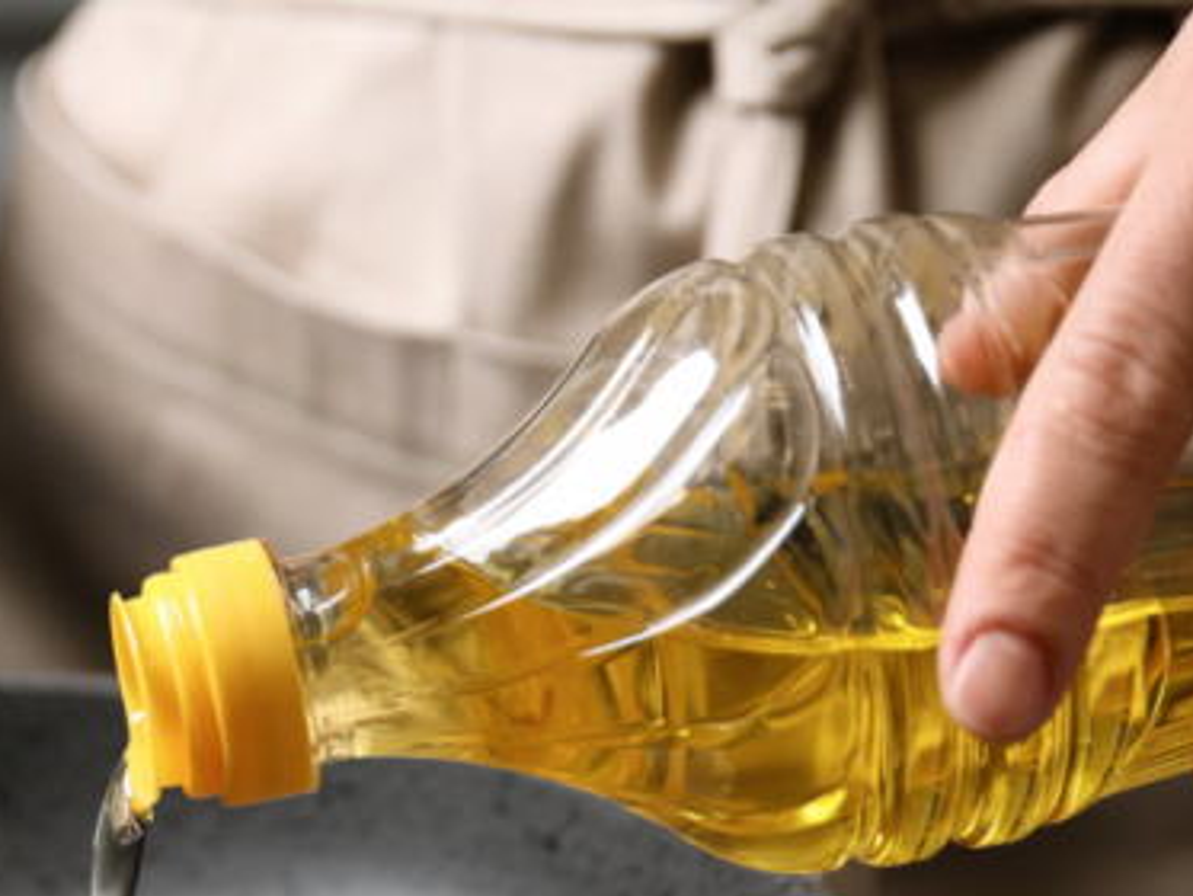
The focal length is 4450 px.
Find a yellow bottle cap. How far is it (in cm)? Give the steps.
Position in the image: (212, 680)
Edges: (196, 552), (228, 801)
Apparent size = sqrt((228 - 196)**2 + (801 - 552)**2) = 251 px
Physical size ~ 2.8 cm
Depth = focal length * physical size / apparent size = 4450 * 2.8 / 251 = 49.6 cm
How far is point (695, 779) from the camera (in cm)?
53.1
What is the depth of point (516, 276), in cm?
70.4
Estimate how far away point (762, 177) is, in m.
0.67
